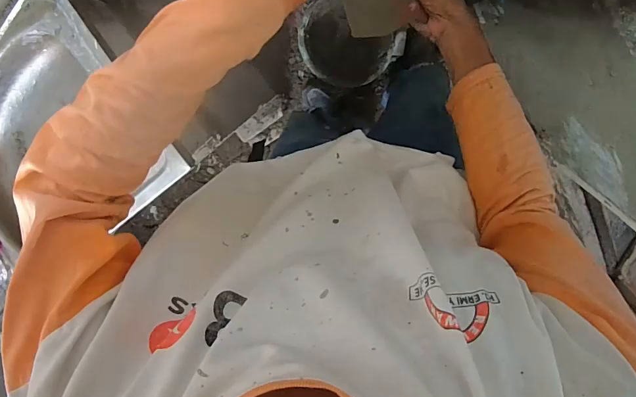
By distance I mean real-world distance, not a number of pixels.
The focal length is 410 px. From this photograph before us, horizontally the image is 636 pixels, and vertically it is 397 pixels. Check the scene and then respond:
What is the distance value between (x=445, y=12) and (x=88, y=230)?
436mm

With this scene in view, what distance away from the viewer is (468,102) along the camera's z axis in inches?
17.44

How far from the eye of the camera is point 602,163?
2.581 ft

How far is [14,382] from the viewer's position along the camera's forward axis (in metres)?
0.19

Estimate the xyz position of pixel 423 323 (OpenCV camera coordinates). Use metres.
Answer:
(0.064, 0.076, 0.231)

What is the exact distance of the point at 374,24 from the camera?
0.42 metres

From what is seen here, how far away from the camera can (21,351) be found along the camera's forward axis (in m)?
0.20

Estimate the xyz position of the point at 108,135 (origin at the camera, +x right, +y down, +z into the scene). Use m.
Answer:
(-0.150, -0.043, 0.261)

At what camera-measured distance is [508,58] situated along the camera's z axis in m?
1.10

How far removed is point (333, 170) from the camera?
16.70 inches

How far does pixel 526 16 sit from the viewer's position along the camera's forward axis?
780 mm

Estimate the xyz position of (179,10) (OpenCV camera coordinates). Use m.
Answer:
(-0.093, -0.128, 0.243)

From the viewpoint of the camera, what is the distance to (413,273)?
0.26 meters
